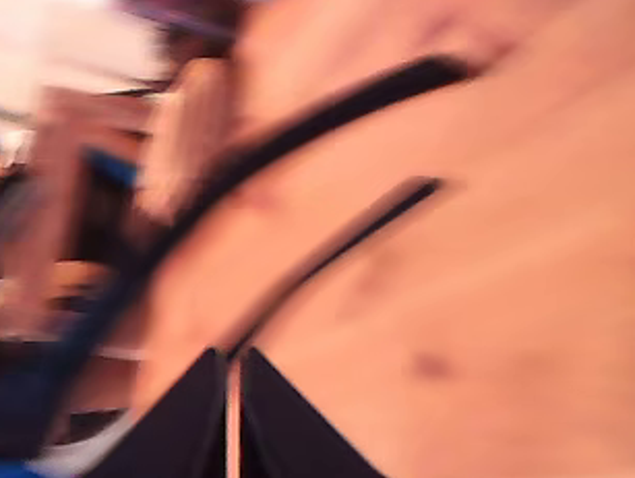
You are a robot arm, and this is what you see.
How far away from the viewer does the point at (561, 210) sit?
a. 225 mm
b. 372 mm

b

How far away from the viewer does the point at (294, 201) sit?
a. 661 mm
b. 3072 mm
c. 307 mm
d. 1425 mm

a

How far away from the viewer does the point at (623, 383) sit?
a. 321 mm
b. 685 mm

a

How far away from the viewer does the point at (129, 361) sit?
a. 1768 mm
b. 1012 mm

b

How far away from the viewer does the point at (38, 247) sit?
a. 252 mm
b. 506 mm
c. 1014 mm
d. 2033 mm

c

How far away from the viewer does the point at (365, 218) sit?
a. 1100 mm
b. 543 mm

b

